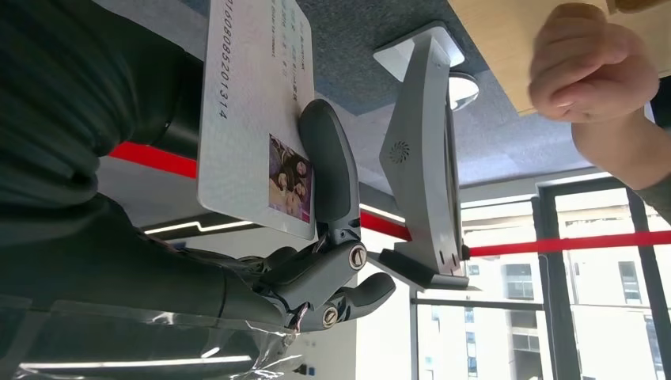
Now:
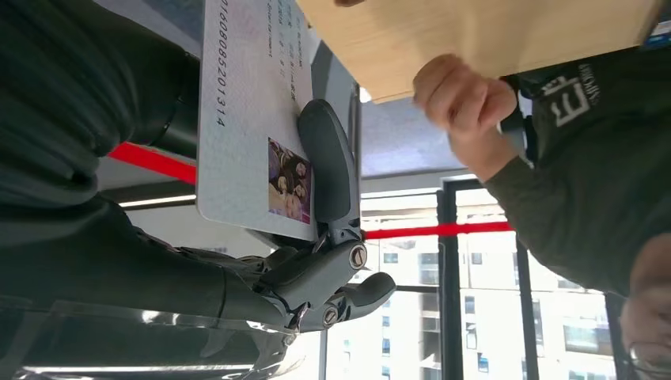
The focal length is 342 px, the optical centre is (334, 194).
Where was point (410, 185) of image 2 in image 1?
[498, 193]
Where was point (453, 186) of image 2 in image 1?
[550, 191]
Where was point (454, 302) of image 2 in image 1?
[564, 321]
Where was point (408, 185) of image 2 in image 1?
[496, 193]
